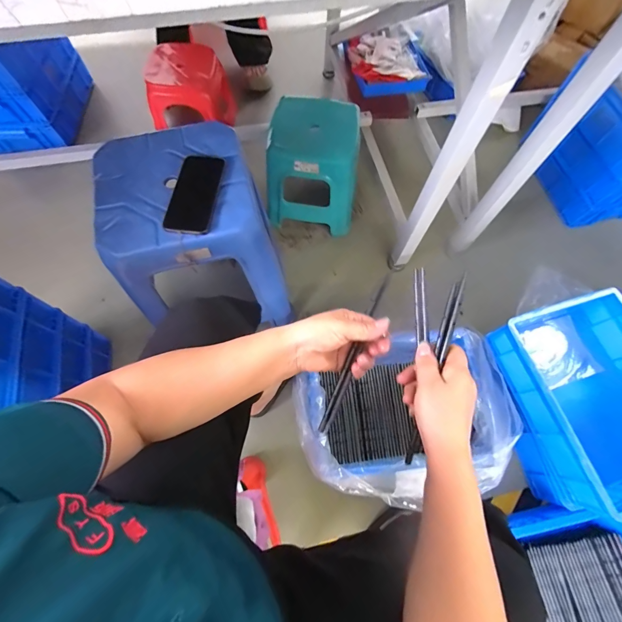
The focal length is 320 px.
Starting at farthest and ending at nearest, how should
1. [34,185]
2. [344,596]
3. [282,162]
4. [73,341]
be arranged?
[34,185]
[282,162]
[73,341]
[344,596]

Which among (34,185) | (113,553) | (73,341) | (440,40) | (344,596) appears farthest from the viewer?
(440,40)

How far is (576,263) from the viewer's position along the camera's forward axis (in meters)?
1.03

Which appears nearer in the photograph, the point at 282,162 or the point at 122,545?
the point at 122,545

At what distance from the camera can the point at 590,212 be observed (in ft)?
3.34

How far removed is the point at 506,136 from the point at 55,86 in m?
1.60

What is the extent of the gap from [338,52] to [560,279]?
3.641 feet

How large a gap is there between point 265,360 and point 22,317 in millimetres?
553

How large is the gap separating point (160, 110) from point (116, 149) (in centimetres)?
55.3

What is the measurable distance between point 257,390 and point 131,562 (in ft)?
0.64

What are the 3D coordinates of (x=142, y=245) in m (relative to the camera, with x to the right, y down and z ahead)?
(-0.276, -0.107, 0.519)

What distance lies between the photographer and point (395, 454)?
748 millimetres

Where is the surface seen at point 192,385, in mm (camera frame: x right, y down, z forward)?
(-127, 80, 341)

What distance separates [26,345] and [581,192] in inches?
59.78

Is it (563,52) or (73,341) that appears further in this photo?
(563,52)

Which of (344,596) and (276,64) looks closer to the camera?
(344,596)

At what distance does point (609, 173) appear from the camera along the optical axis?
3.049 ft

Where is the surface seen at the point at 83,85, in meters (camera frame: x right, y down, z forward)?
(-0.845, -0.841, 1.179)

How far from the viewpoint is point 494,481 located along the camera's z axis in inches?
24.87

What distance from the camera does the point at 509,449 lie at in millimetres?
628

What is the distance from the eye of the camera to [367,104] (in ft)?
3.53

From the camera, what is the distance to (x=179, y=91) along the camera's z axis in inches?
38.60

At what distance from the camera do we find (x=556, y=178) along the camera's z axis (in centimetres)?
105.0
